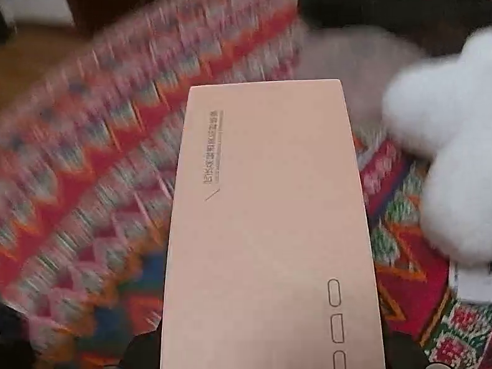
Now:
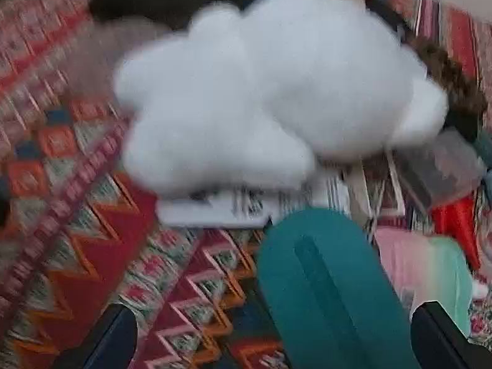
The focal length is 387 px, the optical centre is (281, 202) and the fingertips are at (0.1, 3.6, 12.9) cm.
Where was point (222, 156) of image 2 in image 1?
out of view
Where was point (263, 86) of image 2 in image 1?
out of view
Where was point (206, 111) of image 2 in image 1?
out of view
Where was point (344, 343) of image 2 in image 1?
out of view
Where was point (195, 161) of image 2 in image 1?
out of view
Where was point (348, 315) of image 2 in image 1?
out of view
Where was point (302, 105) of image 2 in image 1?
out of view
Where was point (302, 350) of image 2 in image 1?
out of view
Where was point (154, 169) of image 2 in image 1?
[480, 231]
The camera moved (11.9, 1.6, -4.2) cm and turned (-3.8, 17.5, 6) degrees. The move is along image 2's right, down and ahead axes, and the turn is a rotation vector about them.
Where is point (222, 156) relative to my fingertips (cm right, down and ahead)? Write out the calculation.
Same point in image 1: out of view, so can't triangulate
Depth ≈ 23.5 cm
Right of the camera = (x − centre x) × depth ÷ focal length = (222 − 281) × 23.5 ÷ 387 = -3.6 cm
Down from the camera = (y − centre y) × depth ÷ focal length = (156 − 202) × 23.5 ÷ 387 = -2.8 cm
Offset = (right, down, depth) − fingertips = (-3.6, -2.8, 23.5) − (0.1, 3.6, 12.9) = (-3.7, -6.4, 10.6) cm
Would the fingertips close on that exact spot? no
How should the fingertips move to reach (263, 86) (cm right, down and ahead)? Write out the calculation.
Same point in image 1: out of view, so can't triangulate
Depth ≈ 22.8 cm
Right of the camera ≈ -1.1 cm
Down from the camera ≈ -7.0 cm
Offset = (right, down, depth) − fingertips = (-1.1, -7.0, 22.8) − (0.1, 3.6, 12.9) = (-1.2, -10.6, 9.9) cm
Would the fingertips close on that exact spot? no
